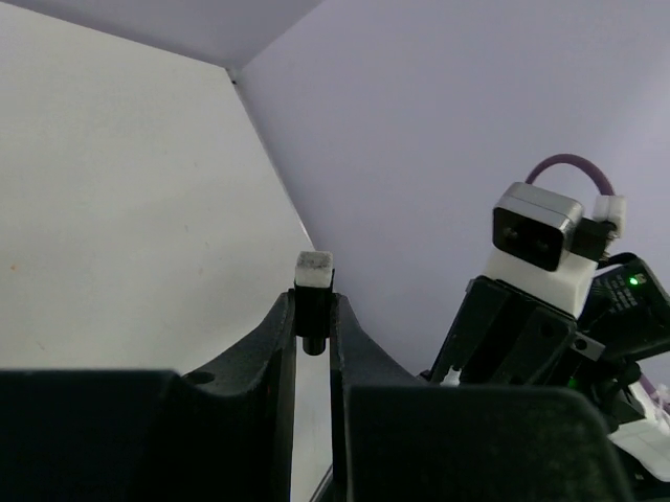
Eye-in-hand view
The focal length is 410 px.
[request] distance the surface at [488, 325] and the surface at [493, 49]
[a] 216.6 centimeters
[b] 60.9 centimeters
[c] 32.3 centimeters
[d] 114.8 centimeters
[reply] b
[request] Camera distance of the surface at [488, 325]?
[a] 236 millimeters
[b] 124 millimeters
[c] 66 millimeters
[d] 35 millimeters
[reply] a
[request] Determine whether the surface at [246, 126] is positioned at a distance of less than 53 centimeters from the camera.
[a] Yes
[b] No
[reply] b
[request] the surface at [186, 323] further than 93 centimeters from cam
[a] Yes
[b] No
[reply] b
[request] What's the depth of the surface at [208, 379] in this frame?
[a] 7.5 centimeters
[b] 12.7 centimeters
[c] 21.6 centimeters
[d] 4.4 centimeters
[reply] a
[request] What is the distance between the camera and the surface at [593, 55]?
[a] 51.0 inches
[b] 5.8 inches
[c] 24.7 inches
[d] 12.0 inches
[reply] c
